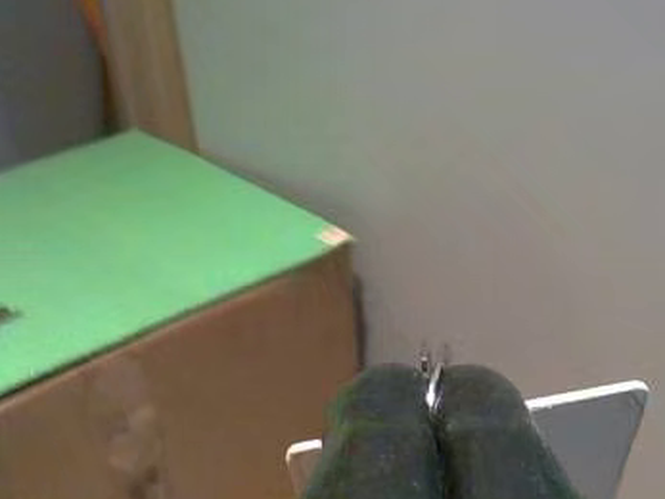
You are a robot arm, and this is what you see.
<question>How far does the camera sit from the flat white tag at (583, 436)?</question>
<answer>110 millimetres</answer>
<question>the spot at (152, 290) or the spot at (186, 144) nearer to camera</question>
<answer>The spot at (152, 290)</answer>
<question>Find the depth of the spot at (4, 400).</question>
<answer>514 millimetres</answer>
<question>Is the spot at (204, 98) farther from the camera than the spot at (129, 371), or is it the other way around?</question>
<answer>The spot at (204, 98)</answer>
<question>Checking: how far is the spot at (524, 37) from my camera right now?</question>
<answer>500 millimetres</answer>
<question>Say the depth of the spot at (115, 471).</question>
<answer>572 millimetres</answer>
